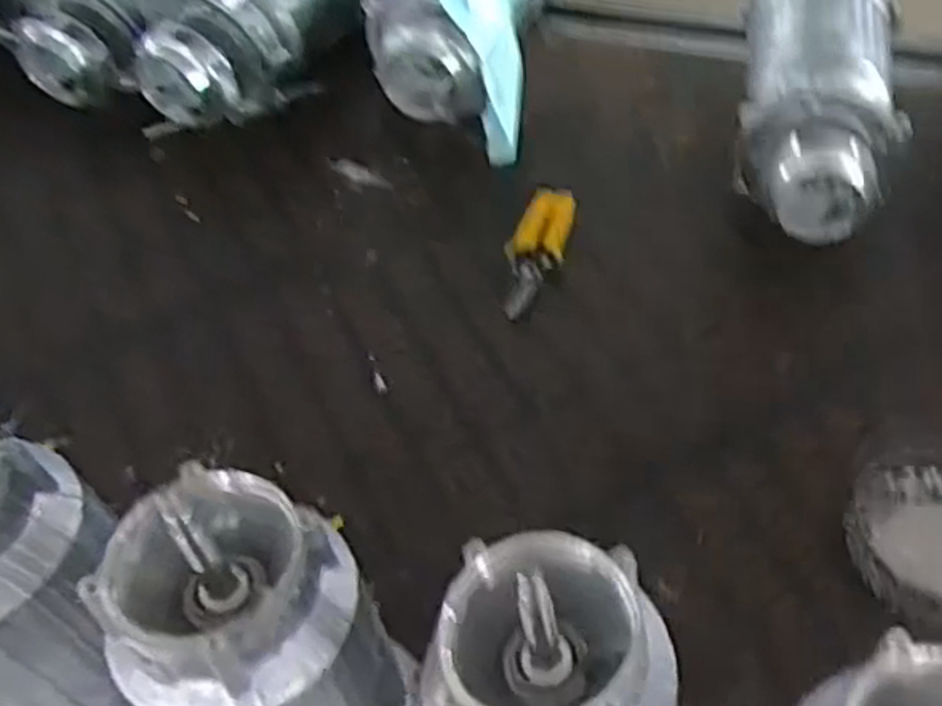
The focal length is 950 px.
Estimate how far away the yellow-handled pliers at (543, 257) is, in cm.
85.9
